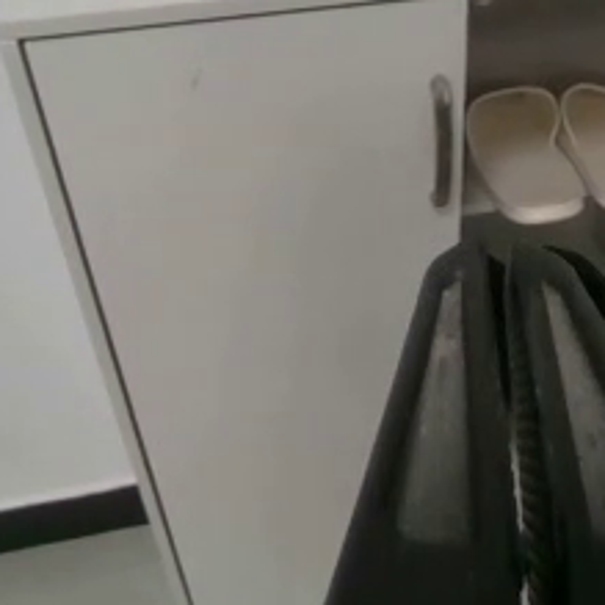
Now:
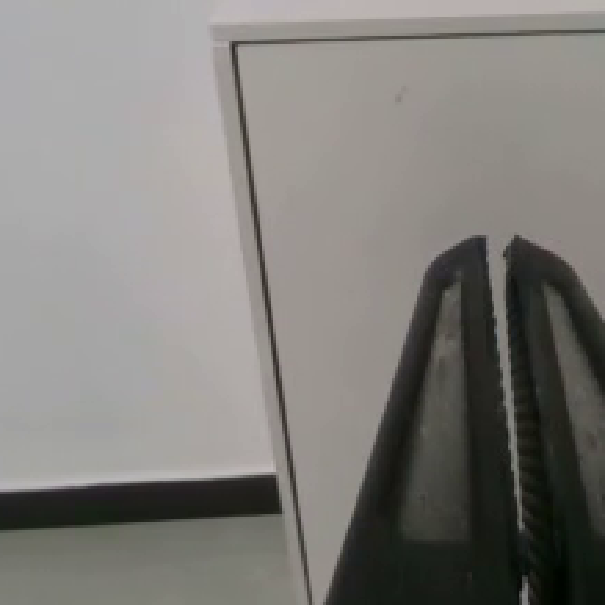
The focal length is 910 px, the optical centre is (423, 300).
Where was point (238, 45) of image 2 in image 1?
[26, 42]
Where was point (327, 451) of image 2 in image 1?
[179, 440]
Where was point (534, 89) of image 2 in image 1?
[324, 63]
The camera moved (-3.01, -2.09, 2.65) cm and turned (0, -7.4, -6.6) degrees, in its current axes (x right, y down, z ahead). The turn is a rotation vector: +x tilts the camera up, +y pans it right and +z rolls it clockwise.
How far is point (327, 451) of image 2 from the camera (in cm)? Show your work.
Same point in image 1: (179, 440)
Lens distortion: small
Corrected for the turn = (179, 440) rotated by (0, 7.4, 6.6) degrees = (287, 415)
Shift in x = 287 − 327 = -40 px
Pixels from centre = 287 − 423 = -136 px
Depth = (focal length × move right − pixels from centre × move ahead) ÷ shift = (910 × (-3.01) − (-136) × 2.65) ÷ (-40) = (-2739.1 − (-360.4)) ÷ (-40) = -2378.7 ÷ (-40) = 59.5 cm
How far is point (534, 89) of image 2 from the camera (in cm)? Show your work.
Same point in image 1: (324, 63)
Lens distortion: small
Corrected for the turn = (324, 63) rotated by (0, 7.4, 6.6) degrees = (469, 61)
Shift in x = 469 − 534 = -65 px
Pixels from centre = 469 − 423 = 46 px
Depth = (focal length × move right − pixels from centre × move ahead) ÷ shift = (910 × (-3.01) − 46 × 2.65) ÷ (-65) = (-2739.1 − 121.9) ÷ (-65) = -2861 ÷ (-65) = 44.0 cm
